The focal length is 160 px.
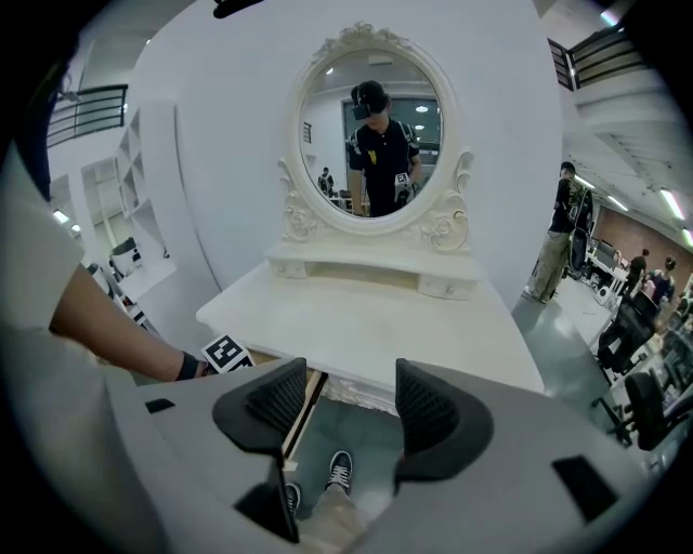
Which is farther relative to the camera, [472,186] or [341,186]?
[341,186]

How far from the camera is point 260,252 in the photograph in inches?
31.29

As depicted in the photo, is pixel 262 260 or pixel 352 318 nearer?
pixel 352 318

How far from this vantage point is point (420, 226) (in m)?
0.479

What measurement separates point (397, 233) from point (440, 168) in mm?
236

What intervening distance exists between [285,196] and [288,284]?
33.7 centimetres

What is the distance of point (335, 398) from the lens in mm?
422

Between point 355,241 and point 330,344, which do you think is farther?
point 355,241

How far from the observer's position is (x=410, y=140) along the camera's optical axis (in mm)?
385

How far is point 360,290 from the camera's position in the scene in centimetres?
52.2

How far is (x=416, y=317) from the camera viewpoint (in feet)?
1.347

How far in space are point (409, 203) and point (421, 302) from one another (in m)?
0.303

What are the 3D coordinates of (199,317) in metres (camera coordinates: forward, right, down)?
(0.432, -0.504, 0.136)

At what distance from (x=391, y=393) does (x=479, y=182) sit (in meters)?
0.598

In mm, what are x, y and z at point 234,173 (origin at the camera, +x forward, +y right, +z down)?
(588, -527, -474)

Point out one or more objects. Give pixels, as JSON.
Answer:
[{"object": "oval mirror", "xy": [374, 135]}]

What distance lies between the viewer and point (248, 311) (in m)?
0.463

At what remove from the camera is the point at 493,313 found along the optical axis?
15.28 inches
